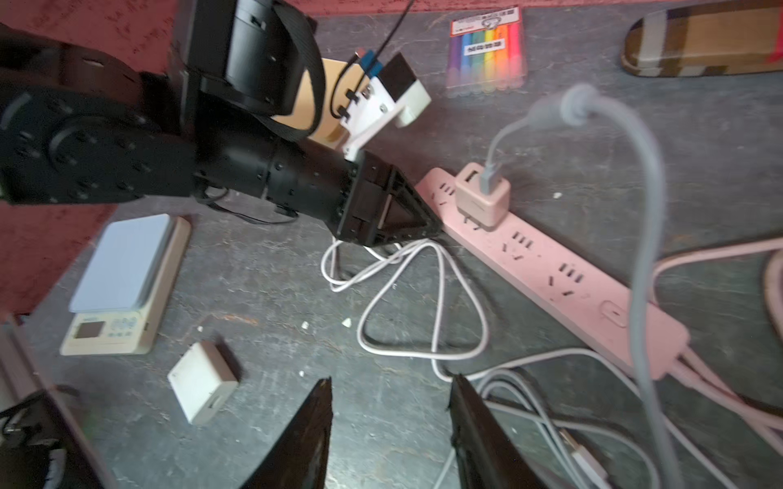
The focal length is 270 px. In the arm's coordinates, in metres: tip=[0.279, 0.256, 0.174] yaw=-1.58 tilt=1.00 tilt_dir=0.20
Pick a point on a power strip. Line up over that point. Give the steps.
Power strip: at (551, 272)
Going straight down, the gripper lands at: (446, 399)
Offset right in the picture ≈ 0.093 m
Offset up in the picture ≈ 0.084 m
Picture right, in the arm's axes = (cos(yaw), sin(yaw)) = (cos(-1.58), sin(-1.58)) = (-0.009, -1.000)
Picture up, in the arm's axes = (-sin(yaw), cos(yaw)) = (1.000, -0.009)
Move = offset right * picture right + offset up * picture up = 0.093 * (-0.009, -1.000) + 0.084 * (1.000, -0.009) = (0.083, -0.094) m
Target = tip + move = (0.279, 0.256) + (0.083, -0.094) = (0.362, 0.162) m
Distance to move = sqrt(0.083^2 + (-0.094)^2) = 0.125 m
Lined up before the move (within 0.02 m)? 0.125 >= 0.02, so no
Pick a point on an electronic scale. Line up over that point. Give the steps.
Electronic scale: at (123, 272)
Going straight down, the gripper lands at: (446, 399)
Offset right in the picture ≈ -0.403 m
Offset up in the picture ≈ 0.133 m
Picture right, in the arm's axes = (cos(yaw), sin(yaw)) = (cos(-1.58), sin(-1.58)) = (-0.009, -1.000)
Picture up, in the arm's axes = (-sin(yaw), cos(yaw)) = (1.000, -0.009)
Move = offset right * picture right + offset up * picture up = -0.403 * (-0.009, -1.000) + 0.133 * (1.000, -0.009) = (0.137, 0.402) m
Target = tip + move = (0.279, 0.256) + (0.137, 0.402) = (0.416, 0.658) m
Distance to move = sqrt(0.137^2 + 0.402^2) = 0.425 m
Lined up before the move (within 0.02 m)? 0.425 >= 0.02, so no
